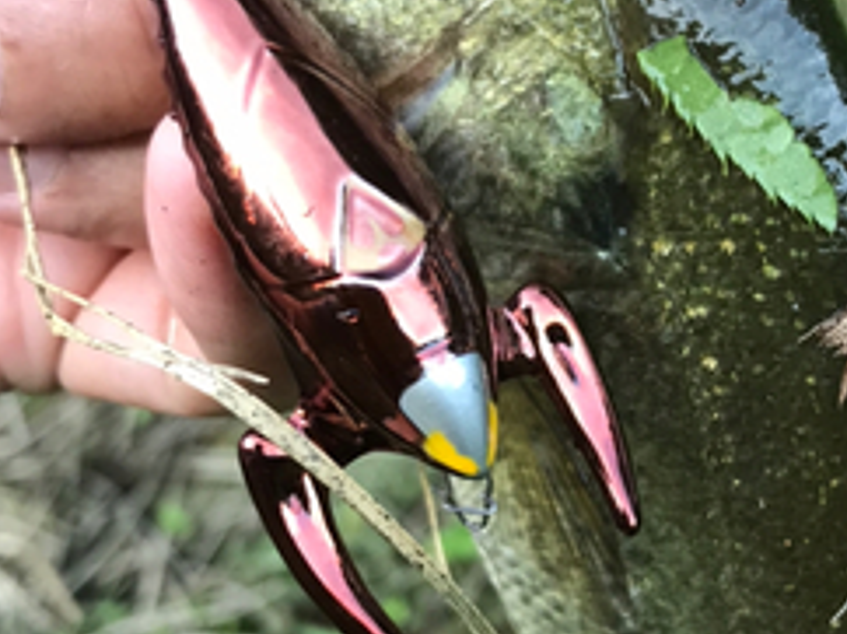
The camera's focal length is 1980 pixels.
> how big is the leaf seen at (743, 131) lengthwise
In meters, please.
Best guess, 0.029 meters.
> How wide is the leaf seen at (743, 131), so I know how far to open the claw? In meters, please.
I'd estimate 0.008 meters.
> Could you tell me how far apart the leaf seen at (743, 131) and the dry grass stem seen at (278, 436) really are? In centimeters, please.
6.5 centimeters or so.
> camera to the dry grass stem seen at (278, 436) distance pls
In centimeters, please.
Estimated at 20.7 centimeters.
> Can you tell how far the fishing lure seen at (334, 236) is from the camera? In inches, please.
The depth is 7.7 inches.
